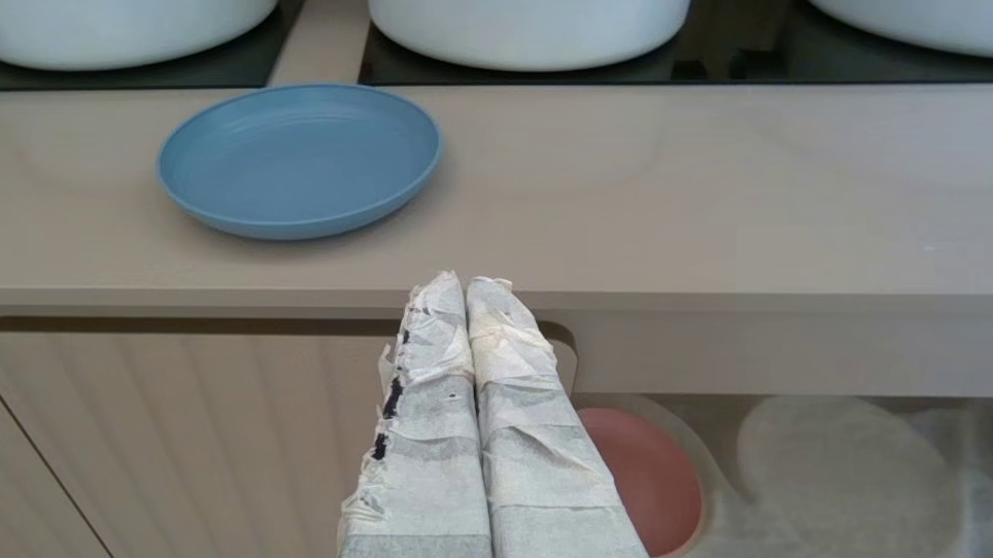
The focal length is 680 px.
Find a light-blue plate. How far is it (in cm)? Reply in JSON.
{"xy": [301, 161], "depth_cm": 50.0}
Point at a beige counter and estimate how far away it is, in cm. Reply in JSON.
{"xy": [675, 199], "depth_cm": 46.4}
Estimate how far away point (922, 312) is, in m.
0.403
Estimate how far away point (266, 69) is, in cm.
61.4
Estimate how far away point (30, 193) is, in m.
0.488
